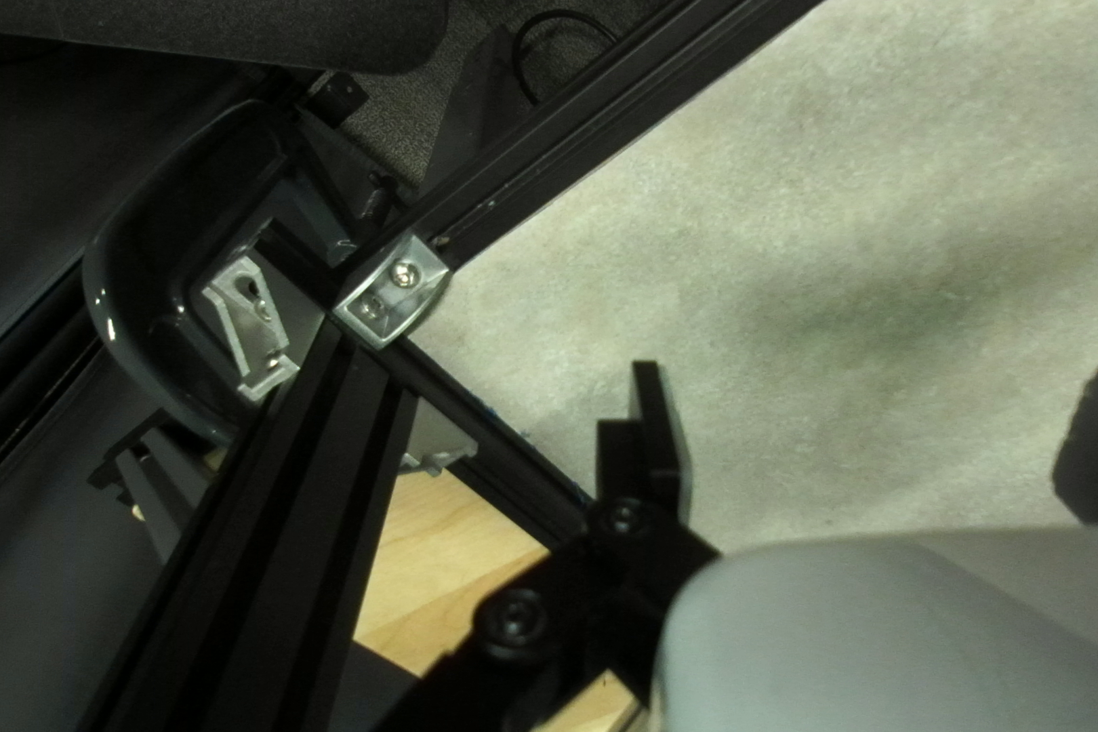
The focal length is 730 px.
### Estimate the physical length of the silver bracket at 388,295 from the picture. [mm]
34 mm

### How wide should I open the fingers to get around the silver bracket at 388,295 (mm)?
23 mm

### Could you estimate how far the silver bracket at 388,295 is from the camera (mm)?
226 mm

